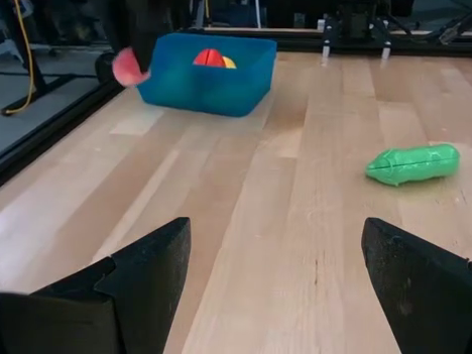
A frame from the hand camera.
The remaining forward travel before the fingers are even with the cucumber is 18.2 cm.
The sideways correction needed to align the end effector with the cucumber is 14.1 cm right.
